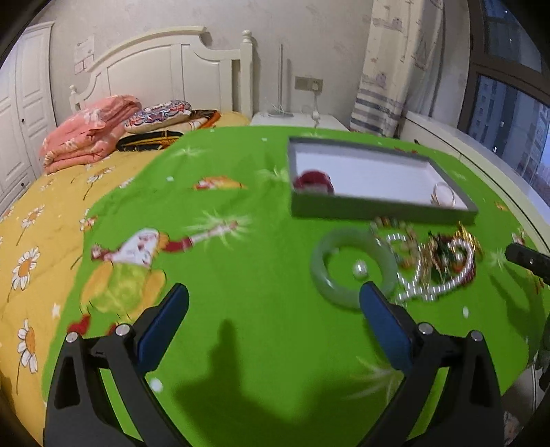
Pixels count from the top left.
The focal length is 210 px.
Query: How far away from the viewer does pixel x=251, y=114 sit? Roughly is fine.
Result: Maybe 1.20m.
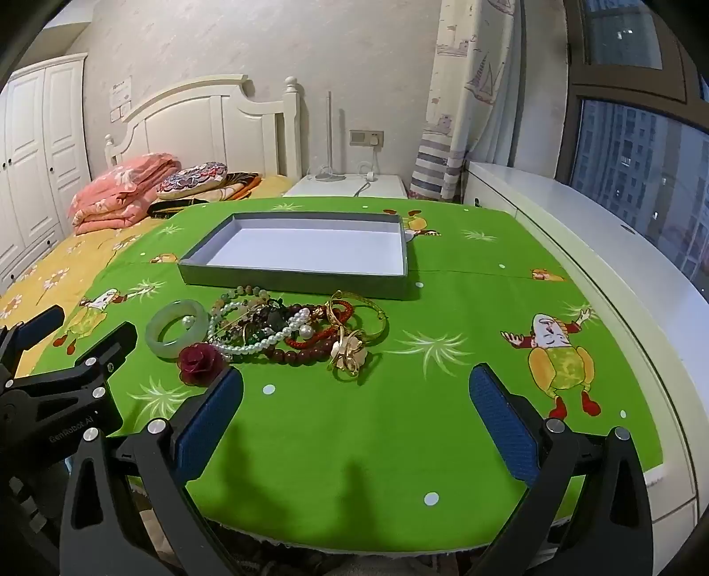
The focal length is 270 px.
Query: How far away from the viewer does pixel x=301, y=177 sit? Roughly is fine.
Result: Maybe 1.38m.
